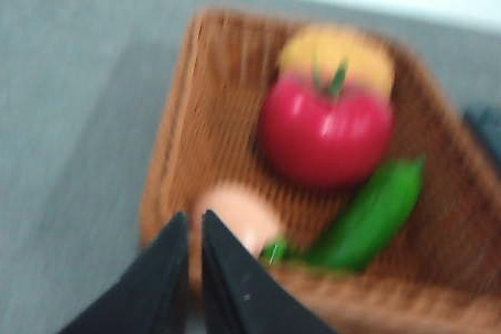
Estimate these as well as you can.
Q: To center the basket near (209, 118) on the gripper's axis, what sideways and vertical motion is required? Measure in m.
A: Go 0.010 meters to the right and 0.073 meters down.
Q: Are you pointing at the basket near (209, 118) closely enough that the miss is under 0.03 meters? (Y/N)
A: N.
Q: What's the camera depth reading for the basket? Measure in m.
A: About 0.386 meters from the camera.
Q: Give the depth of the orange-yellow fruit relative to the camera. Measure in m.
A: About 0.402 meters from the camera.
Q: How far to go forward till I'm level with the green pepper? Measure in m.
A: 0.146 meters along the approach axis.
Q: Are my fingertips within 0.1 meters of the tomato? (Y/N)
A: N.
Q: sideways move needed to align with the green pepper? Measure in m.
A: 0.101 meters to the right, approximately.
